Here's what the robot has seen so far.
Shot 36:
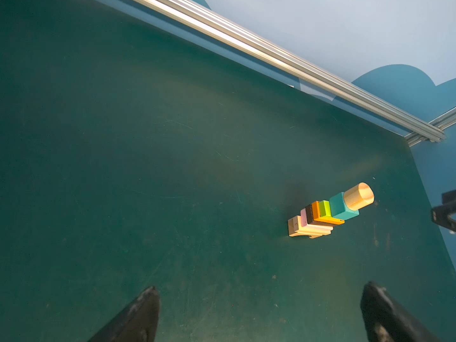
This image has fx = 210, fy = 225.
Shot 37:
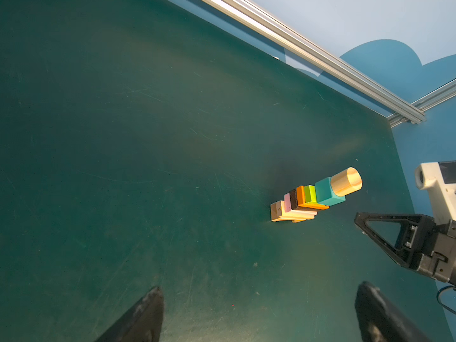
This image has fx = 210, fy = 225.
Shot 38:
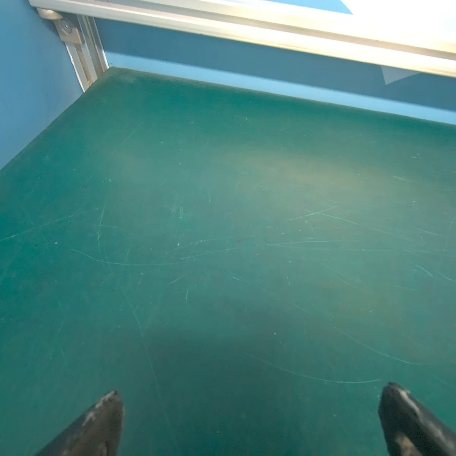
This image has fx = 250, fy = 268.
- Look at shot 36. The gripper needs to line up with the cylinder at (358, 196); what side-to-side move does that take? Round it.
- right 14cm
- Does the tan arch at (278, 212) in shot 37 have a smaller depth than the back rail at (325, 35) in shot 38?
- no
